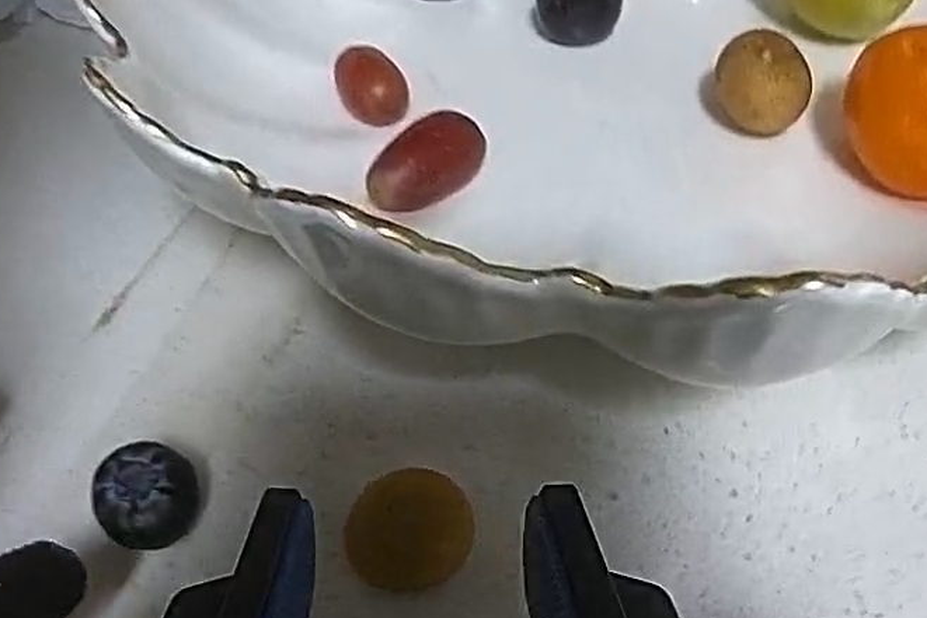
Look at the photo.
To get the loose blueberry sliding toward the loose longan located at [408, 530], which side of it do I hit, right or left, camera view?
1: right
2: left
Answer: 2: left
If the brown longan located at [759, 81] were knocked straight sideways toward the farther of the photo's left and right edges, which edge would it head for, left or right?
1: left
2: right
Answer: 1: left
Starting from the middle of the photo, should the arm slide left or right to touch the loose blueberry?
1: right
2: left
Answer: 2: left
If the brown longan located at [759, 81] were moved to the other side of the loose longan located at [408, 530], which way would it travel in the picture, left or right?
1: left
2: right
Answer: 1: left
